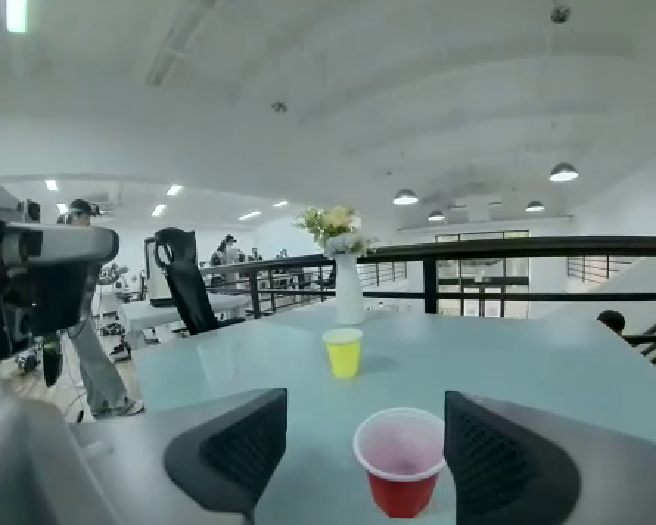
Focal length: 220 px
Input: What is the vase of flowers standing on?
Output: The pale blue-green table
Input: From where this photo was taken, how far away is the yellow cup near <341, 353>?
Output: Around 0.37 metres
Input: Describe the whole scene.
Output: A gripper with two dark-padded fingers is over a pale table that holds a red cup, a yellow cup and a white vase of flowers. Behind the table is a black railing, with a large white room beyond it. A person in a cap stands on the left near a black office chair, and lamps hang from the ceiling.
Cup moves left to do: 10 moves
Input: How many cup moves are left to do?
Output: 10 moves
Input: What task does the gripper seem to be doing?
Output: Picking up or placing a cup
